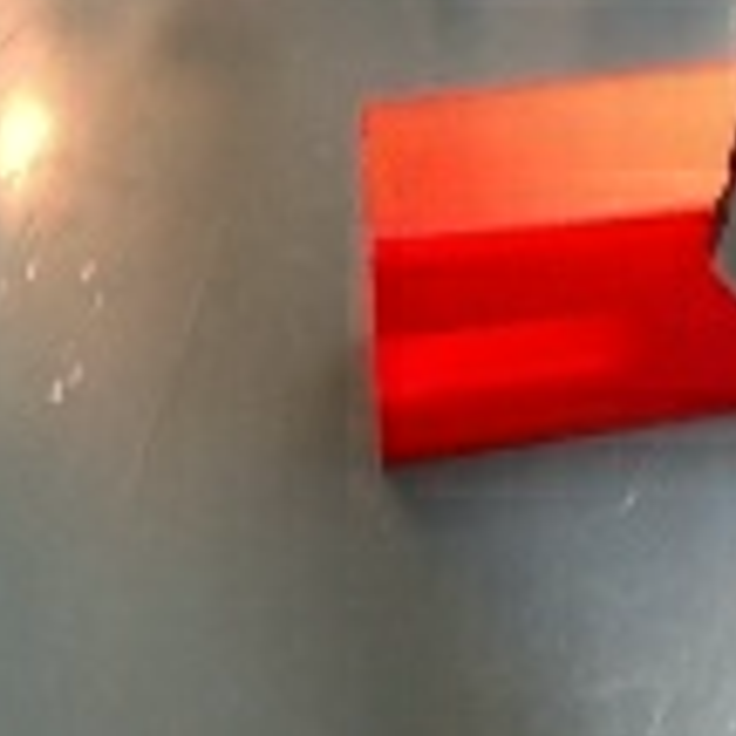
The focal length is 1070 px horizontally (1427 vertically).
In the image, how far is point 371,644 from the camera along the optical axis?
0.709ft

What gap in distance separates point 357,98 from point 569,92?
0.293ft

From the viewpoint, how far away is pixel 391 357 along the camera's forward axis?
199 millimetres

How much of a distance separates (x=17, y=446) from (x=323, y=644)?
0.073m

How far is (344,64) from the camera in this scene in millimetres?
268

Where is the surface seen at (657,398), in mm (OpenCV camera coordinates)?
(60, 5, 221)

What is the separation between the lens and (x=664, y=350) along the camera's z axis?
20.8 cm

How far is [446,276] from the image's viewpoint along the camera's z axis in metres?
0.181

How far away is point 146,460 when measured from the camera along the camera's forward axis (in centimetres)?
23.1

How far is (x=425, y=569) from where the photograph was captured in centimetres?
22.1

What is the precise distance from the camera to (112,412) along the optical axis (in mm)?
235

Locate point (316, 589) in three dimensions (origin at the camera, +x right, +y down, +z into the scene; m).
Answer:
(-0.010, 0.032, 0.220)

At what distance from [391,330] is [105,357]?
78mm

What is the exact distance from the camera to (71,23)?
274 mm

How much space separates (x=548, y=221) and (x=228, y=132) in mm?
110

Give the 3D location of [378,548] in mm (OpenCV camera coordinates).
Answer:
(2, 27, 223)

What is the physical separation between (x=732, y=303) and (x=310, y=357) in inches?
3.58

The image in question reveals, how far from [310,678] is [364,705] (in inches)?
0.44
